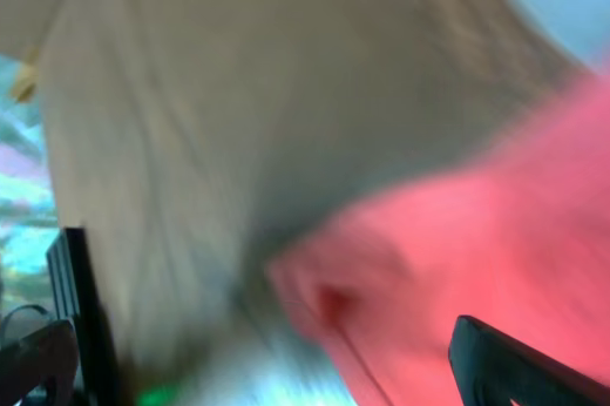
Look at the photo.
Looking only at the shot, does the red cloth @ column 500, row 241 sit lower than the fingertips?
no
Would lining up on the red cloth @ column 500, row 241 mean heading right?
yes
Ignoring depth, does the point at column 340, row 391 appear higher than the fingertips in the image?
no
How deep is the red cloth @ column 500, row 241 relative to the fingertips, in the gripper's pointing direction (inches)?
roughly 2.8 in
